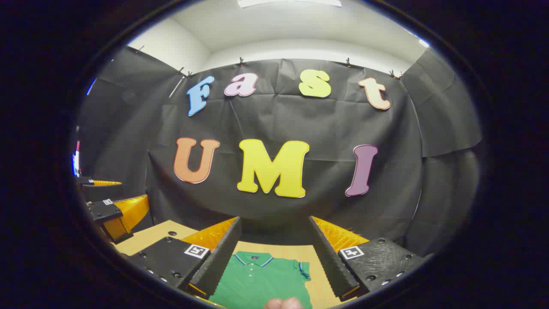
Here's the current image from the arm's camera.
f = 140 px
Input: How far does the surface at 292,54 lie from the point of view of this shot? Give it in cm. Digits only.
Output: 88.2
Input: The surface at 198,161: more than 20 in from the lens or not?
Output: yes
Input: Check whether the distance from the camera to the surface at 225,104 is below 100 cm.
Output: yes
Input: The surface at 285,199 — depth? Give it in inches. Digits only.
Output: 25.6
